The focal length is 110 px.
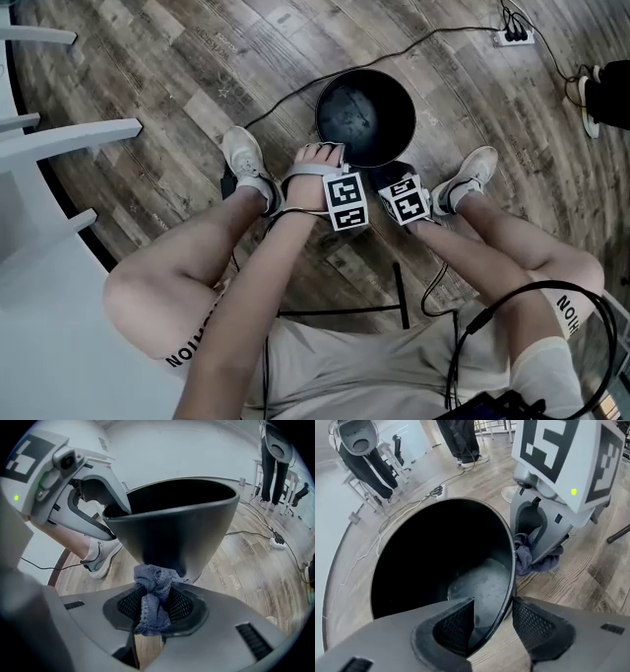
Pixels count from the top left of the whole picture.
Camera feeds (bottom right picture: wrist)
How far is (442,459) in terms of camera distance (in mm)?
1605

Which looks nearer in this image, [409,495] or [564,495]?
[564,495]

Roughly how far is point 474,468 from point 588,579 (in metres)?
1.130

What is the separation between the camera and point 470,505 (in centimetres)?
15.8

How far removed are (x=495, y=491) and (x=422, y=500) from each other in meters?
0.610

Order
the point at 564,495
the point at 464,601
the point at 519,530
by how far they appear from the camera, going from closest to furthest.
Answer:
the point at 564,495
the point at 464,601
the point at 519,530

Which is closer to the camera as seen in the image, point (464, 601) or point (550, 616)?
point (550, 616)

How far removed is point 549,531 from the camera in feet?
0.344

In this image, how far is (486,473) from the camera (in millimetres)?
742

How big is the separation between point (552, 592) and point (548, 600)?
29mm

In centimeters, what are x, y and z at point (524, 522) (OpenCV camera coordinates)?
(8.1, -3.9, 15.4)

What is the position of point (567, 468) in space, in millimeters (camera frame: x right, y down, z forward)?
(57, -50, 40)

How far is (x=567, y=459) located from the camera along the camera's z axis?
3.7 cm

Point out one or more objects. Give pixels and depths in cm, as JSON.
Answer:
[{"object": "bin", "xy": [432, 553], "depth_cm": 23.7}]

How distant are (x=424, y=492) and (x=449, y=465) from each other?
2.067 feet

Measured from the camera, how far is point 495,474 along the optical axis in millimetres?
684

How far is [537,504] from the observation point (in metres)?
0.120

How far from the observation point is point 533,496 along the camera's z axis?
0.376 feet
